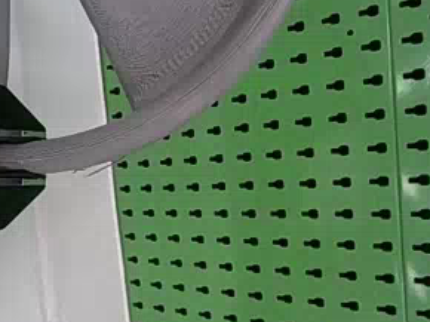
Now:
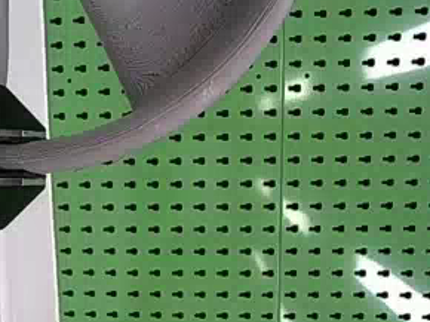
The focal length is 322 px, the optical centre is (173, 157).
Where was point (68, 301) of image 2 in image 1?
[139, 316]
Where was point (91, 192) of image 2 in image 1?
[153, 196]
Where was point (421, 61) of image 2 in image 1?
out of view
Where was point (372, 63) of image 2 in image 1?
out of view
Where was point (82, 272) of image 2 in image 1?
[151, 284]
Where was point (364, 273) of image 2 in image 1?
out of view
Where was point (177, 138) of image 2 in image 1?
[245, 128]
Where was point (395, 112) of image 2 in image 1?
out of view
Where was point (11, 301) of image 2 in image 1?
[63, 312]
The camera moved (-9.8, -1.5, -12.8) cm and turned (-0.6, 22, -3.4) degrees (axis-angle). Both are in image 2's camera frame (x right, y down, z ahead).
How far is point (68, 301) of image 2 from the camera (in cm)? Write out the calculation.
In image 1: (139, 316)
Lens distortion: small
Corrected for the turn = (139, 316) rotated by (0.6, -22, 3.4) degrees = (-9, 326)
Shift in x = -9 - 68 = -77 px
Pixels from centre = -9 - 173 = -182 px
Depth = (focal length * move right - pixels from centre * move ahead) / shift = (322 * (-9.8) - (-182) * (-12.8)) / (-77) = (-3155.6 - 2329.6) / (-77) = -5485.2 / (-77) = 71.2 cm
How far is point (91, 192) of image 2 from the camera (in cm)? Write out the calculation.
In image 1: (153, 196)
Lens distortion: small
Corrected for the turn = (153, 196) rotated by (0.6, -22, 3.4) degrees = (17, 191)
Shift in x = 17 - 91 = -74 px
Pixels from centre = 17 - 173 = -156 px
Depth = (focal length * move right - pixels from centre * move ahead) / shift = (322 * (-9.8) - (-156) * (-12.8)) / (-74) = (-3155.6 - 1996.8) / (-74) = -5152.4 / (-74) = 69.6 cm
